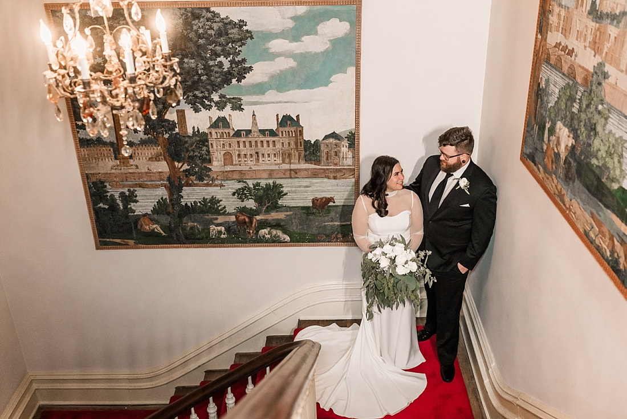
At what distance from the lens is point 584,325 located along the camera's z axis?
252 cm

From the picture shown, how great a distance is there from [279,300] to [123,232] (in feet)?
5.53

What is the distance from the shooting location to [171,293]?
5.58 metres

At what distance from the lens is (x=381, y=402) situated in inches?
161

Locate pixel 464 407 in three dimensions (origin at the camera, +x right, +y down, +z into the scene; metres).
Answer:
(1.16, 1.52, 4.15)

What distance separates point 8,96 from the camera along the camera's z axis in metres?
4.78

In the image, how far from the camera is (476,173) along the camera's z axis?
400 cm

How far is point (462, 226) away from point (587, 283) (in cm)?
163

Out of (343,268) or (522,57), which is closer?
(522,57)

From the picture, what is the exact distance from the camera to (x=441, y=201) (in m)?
4.18

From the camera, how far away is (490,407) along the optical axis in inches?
158

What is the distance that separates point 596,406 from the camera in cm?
241

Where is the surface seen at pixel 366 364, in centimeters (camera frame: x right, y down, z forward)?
(42, 123, 430)

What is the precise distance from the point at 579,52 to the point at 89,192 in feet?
14.0

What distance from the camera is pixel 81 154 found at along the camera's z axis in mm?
4961

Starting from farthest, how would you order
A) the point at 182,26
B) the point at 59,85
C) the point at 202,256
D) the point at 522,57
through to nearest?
the point at 202,256, the point at 182,26, the point at 522,57, the point at 59,85

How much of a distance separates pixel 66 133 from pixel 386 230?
9.90 feet

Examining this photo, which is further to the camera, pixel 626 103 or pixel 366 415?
pixel 366 415

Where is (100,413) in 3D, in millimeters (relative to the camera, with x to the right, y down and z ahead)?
(-2389, 2284, 6066)

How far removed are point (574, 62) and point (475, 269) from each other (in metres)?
2.58

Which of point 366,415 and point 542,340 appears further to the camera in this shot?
point 366,415

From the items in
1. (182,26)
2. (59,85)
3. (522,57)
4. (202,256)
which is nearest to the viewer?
(59,85)

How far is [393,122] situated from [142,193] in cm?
241
